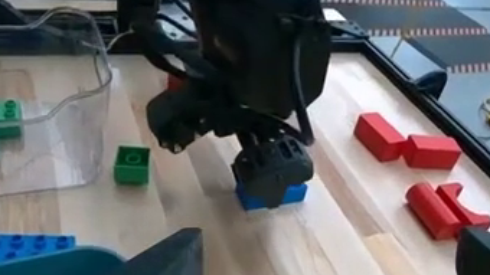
Q1. After trading the spots of the green block near (131, 159) and the blue block near (5, 246), which way would the green block near (131, 159) have moved in the picture, right or left?
A1. left

Q2. If the gripper drifted off the blue block near (5, 246) and ended up over the green block near (131, 159), which way did it drift, right or left?
A2. right

